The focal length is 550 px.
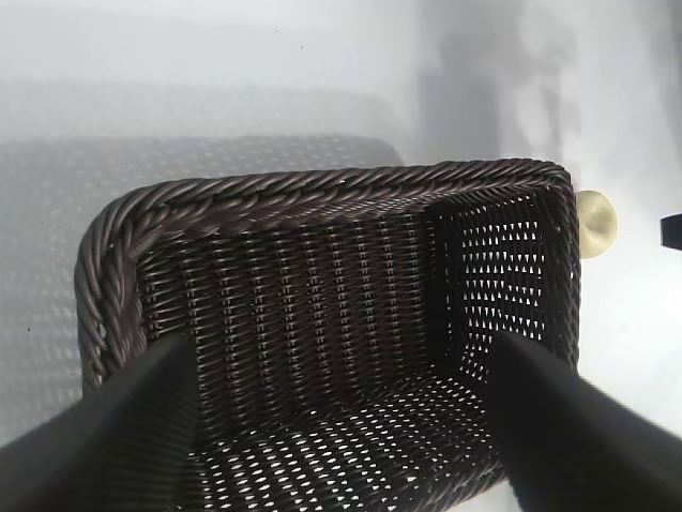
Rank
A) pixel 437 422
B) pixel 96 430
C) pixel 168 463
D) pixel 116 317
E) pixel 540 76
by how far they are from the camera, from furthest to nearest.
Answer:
pixel 540 76
pixel 437 422
pixel 116 317
pixel 168 463
pixel 96 430

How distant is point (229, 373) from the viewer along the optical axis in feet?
1.11

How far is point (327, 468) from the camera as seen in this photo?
31.7 cm

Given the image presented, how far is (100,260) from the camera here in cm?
20.5

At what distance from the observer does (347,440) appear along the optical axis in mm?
340

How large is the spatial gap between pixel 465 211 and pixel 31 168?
269mm

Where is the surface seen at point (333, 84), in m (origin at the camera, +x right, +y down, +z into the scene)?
(-0.005, -0.113, 0.361)

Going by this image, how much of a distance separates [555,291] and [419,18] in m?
0.21

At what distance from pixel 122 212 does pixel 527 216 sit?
0.25m

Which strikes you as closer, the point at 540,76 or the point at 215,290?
the point at 215,290

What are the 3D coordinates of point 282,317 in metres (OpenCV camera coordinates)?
(-0.037, 0.039, 0.352)

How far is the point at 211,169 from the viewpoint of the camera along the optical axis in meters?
0.32

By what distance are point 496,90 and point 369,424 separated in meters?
0.27

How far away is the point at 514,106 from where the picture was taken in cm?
44.9

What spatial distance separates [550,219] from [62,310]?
282 millimetres

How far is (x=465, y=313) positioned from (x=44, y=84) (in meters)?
0.30

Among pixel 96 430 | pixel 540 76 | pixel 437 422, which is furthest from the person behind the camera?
pixel 540 76

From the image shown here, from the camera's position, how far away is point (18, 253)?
0.911 feet

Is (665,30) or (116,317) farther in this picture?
(665,30)

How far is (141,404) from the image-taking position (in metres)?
0.09

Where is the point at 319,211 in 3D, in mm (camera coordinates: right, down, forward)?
(-11, -23, 288)

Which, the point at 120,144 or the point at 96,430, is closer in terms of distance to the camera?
the point at 96,430

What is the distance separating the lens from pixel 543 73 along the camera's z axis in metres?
0.46
